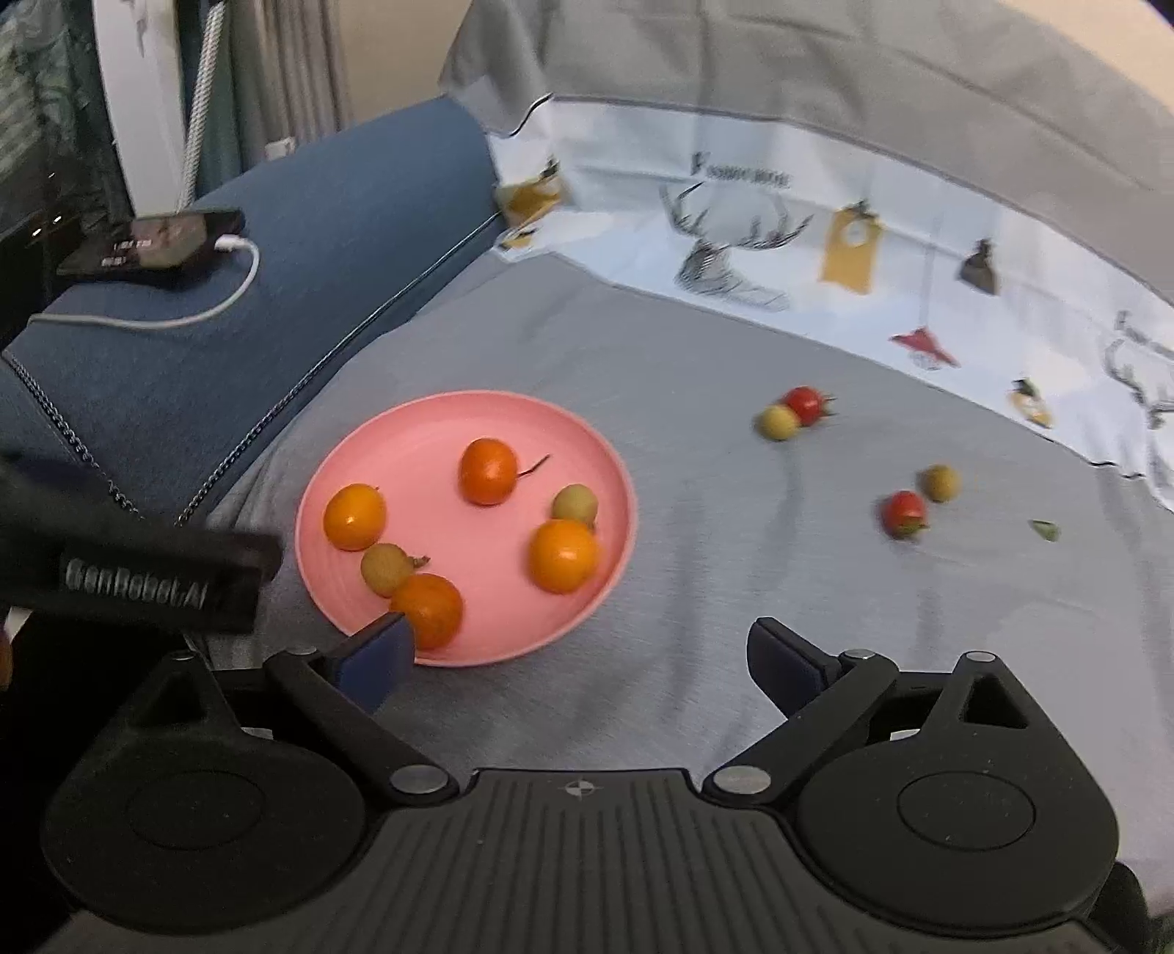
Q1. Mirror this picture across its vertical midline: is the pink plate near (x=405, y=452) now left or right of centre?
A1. right

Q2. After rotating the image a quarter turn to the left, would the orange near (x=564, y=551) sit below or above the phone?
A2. above

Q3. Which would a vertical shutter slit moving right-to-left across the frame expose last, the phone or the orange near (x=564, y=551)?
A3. the phone

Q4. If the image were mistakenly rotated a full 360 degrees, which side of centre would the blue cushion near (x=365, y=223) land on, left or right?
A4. left

